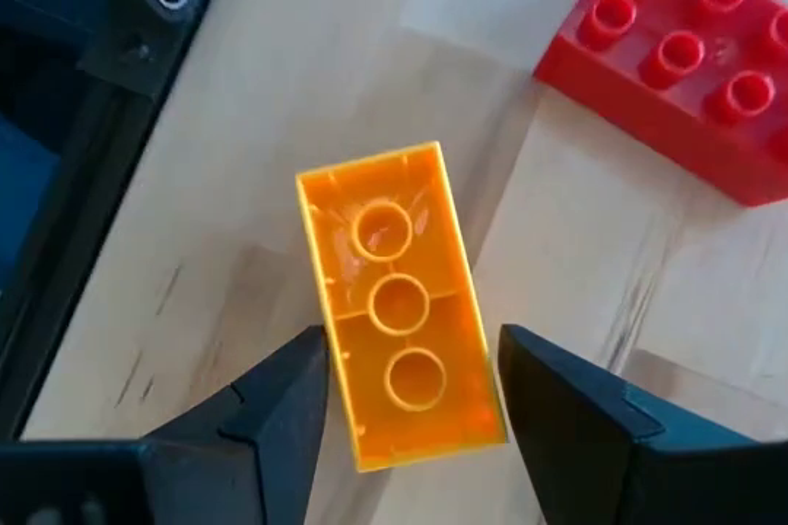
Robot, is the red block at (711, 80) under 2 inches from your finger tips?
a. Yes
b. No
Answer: b
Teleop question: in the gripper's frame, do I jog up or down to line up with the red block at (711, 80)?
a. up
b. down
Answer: a
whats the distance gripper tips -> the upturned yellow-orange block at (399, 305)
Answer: 1.3 centimeters
